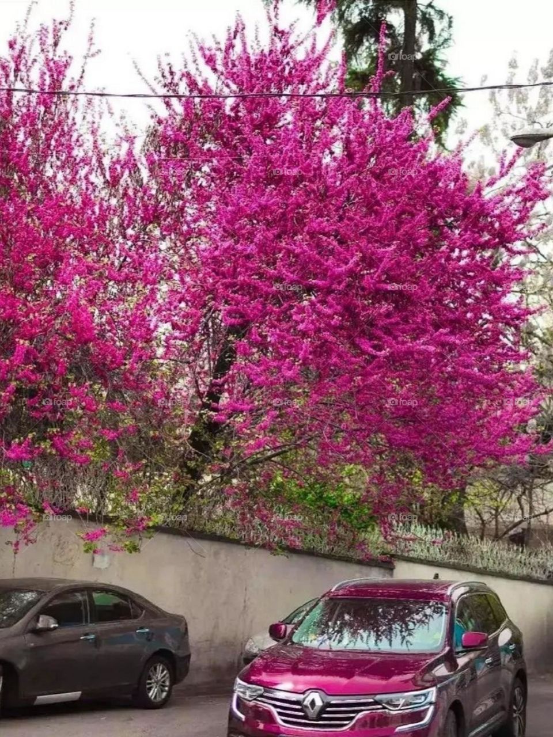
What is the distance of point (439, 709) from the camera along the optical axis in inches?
319

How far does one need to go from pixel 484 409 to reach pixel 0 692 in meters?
7.62

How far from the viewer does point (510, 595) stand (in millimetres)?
21094

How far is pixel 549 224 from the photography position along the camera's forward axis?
76.5 ft

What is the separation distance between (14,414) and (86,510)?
1.53 m

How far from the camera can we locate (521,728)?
10.6 metres

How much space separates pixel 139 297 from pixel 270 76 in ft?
13.1

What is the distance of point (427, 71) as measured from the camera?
22812 millimetres

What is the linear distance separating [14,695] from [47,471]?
3.71 m

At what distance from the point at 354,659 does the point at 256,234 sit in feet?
21.8

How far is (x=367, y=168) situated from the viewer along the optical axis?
14227 mm

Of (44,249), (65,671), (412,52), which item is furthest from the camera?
(412,52)

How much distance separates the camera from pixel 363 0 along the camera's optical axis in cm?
2264

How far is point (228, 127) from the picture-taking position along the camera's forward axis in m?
15.9

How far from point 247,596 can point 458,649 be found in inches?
302

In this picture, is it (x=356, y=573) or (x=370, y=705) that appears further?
(x=356, y=573)

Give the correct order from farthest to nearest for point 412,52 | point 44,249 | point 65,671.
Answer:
1. point 412,52
2. point 44,249
3. point 65,671

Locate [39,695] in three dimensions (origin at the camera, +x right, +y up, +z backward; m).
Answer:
(-2.40, -3.31, -11.12)

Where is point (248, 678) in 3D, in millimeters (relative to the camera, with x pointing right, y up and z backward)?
(-215, -2382, -8438)

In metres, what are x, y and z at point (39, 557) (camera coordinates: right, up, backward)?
(-3.02, -2.41, -13.98)

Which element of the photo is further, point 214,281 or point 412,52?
point 412,52

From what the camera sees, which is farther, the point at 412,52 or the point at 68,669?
the point at 412,52

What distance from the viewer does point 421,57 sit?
2289 cm
